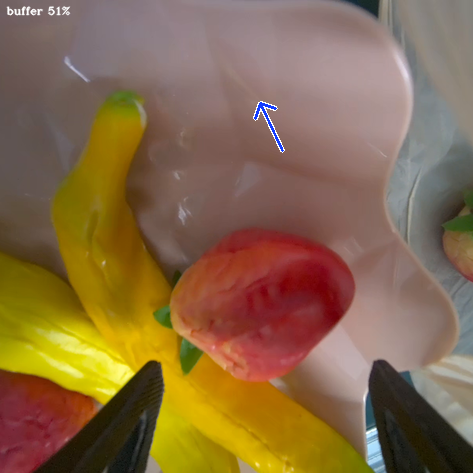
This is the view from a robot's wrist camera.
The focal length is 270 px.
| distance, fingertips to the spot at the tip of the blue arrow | 3 inches |
